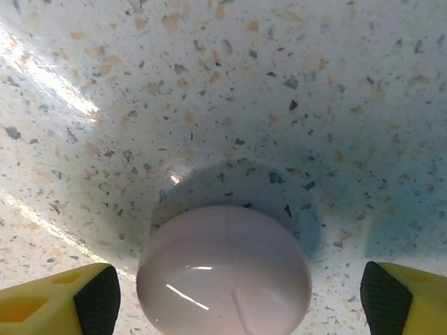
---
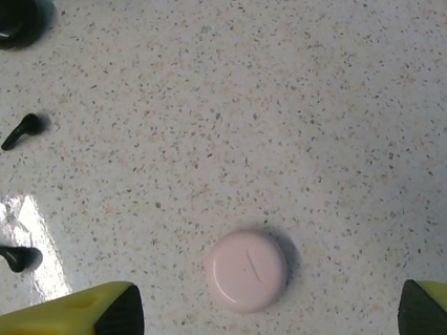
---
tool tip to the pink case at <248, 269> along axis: 11.9 centimetres
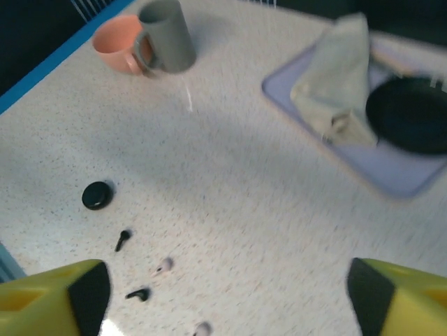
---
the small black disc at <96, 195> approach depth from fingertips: 30.9 centimetres
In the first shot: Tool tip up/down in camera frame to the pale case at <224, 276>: up
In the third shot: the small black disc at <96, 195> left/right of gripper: left
